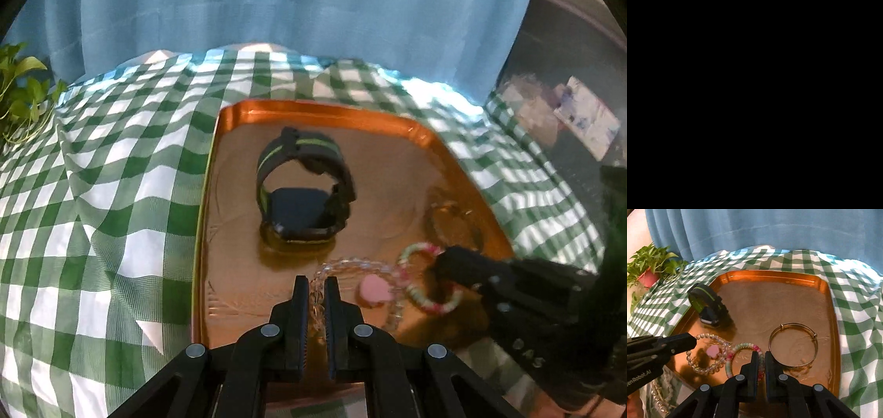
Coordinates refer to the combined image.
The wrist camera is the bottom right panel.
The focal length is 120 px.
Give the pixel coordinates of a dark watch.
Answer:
(708, 308)

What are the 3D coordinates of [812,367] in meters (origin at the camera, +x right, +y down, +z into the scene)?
(0.063, 0.058, 0.104)

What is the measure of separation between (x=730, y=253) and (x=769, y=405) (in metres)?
0.525

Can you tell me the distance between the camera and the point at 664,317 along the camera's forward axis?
0.238 m

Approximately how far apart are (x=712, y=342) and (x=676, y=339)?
0.053 metres

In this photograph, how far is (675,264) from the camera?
0.463 metres

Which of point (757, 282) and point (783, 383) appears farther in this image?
point (757, 282)

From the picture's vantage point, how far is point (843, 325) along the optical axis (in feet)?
0.433

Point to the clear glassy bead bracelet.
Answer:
[706, 353]

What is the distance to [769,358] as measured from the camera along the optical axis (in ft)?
0.313

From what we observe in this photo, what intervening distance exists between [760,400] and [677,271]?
65.9cm

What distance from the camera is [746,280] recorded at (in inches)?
10.48

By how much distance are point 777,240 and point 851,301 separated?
0.312m

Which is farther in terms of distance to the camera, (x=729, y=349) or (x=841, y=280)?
(x=841, y=280)

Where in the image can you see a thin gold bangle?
(793,345)

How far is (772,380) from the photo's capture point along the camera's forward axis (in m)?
0.066

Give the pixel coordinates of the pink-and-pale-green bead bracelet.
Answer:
(744, 346)

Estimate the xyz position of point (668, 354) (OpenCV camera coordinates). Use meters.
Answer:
(-0.096, 0.041, 0.093)

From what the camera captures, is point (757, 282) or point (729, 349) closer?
point (729, 349)

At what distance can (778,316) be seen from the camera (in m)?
0.168

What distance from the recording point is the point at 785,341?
136mm

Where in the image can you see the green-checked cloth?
(874, 329)
